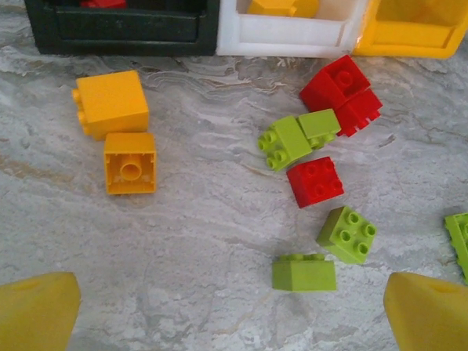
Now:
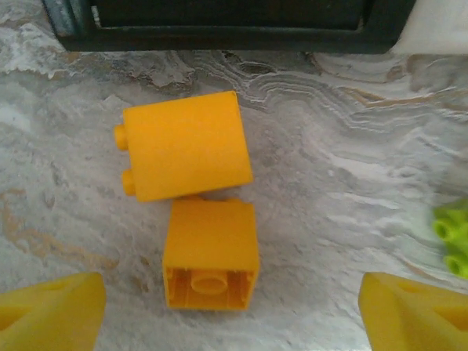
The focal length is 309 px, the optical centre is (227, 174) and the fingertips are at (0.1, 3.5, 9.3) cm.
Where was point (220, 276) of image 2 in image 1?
[137, 163]
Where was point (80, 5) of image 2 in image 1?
[51, 29]
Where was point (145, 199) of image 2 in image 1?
[91, 123]
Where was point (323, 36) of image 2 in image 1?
[179, 45]
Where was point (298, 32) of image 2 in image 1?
[166, 44]
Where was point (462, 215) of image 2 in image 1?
[269, 133]
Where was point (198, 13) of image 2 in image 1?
[114, 35]
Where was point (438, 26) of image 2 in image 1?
[232, 40]
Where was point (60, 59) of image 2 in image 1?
[30, 65]
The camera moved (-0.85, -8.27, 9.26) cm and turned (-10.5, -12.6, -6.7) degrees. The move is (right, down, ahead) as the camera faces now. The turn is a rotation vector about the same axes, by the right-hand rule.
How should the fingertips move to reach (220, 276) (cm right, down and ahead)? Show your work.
In image 1: (137, 163)
Lens distortion: small
Without the rotation = (137, 163) rotated by (10.5, 12.6, 6.7) degrees = (211, 100)
Parallax in y = 100 - 276 = -176 px
Pixels from centre = 100 - 174 = -74 px
Depth = (focal length * move down - pixels from centre * move ahead) / parallax = (309 * (-8.27) - (-74) * 9.26) / (-176) = (-2555.43 - (-685.24)) / (-176) = -1870.19 / (-176) = 10.6 cm
Right of the camera = (x - centre x) * depth / focal length = (220 - 227) * 10.6 / 309 = -0.2 cm
Down from the camera = (y - centre y) * depth / focal length = (276 - 174) * 10.6 / 309 = 3.5 cm
Offset = (right, down, depth) - fingertips = (-0.2, 3.5, 10.6) - (0.1, 3.5, 9.3) = (-0.3, 0.0, 1.3) cm
Between the fingers? maybe
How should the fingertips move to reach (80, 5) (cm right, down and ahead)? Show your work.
In image 1: (51, 29)
Lens distortion: small
Without the rotation = (51, 29) rotated by (10.5, 12.6, 6.7) degrees = (139, -46)
Parallax in x = 139 - 80 = 59 px
Pixels from centre = 139 - 227 = -88 px
Depth = (focal length * move right - pixels from centre * move ahead) / parallax = (309 * (-0.85) - (-88) * 9.26) / 59 = (-262.65 - (-814.88)) / 59 = 552.23 / 59 = 9.4 cm
Right of the camera = (x - centre x) * depth / focal length = (80 - 227) * 9.4 / 309 = -4.5 cm
Down from the camera = (y - centre y) * depth / focal length = (5 - 174) * 9.4 / 309 = -5.1 cm
Offset = (right, down, depth) - fingertips = (-4.5, -5.1, 9.4) - (0.1, 3.5, 9.3) = (-4.6, -8.6, 0.1) cm
Between the fingers? no
